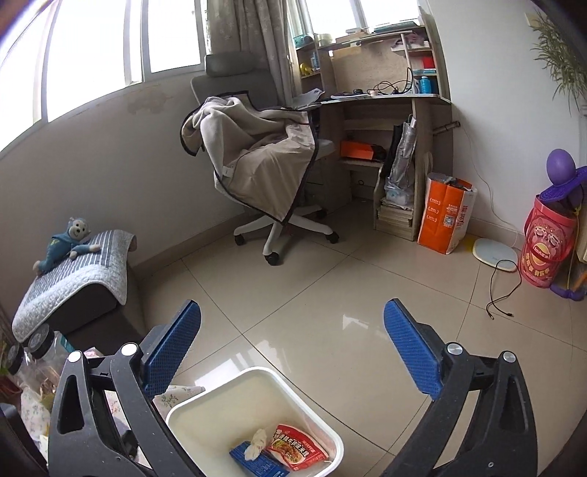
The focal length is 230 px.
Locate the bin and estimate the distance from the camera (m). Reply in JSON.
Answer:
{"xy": [220, 393], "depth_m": 0.300}

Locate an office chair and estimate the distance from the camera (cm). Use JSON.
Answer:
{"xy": [231, 64], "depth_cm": 96.2}

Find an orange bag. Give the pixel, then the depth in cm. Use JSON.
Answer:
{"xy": [446, 213], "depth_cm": 82.0}

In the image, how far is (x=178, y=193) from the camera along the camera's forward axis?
1142mm

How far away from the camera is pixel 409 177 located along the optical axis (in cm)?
89.7

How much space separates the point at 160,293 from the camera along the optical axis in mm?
963

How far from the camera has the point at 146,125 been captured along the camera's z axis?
896 mm

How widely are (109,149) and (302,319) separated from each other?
1212 mm

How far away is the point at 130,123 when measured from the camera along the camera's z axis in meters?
0.83

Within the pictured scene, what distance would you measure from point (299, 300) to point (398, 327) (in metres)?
0.76

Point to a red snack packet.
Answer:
(297, 446)

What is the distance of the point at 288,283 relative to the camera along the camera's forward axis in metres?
0.93

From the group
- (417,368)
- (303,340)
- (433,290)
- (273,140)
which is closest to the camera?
(417,368)

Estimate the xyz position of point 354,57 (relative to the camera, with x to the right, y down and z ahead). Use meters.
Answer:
(0.402, -1.205, 1.098)

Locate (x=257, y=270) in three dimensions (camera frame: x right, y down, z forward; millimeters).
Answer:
(-166, 140, 1033)

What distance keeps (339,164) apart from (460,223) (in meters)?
0.85

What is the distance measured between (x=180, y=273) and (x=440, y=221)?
1.30m

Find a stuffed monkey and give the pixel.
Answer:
(66,239)

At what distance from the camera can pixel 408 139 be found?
2.559ft

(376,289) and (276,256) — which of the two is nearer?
(376,289)

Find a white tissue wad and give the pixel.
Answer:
[257, 442]

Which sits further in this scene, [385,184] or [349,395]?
[385,184]

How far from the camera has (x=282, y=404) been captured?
1.180 feet
